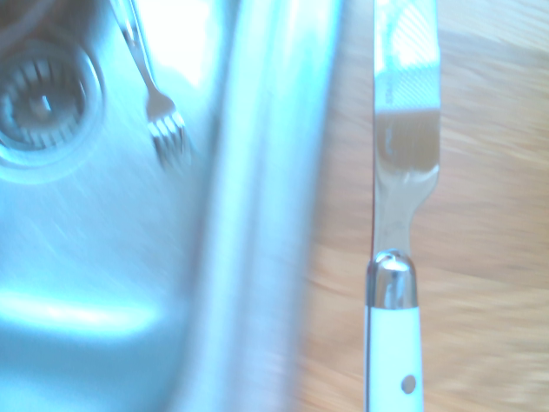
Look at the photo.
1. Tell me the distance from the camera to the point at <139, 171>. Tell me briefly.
Close to 416 mm.
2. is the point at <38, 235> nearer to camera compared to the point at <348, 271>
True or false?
False.
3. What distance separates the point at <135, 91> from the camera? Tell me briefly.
Maybe 417 mm.
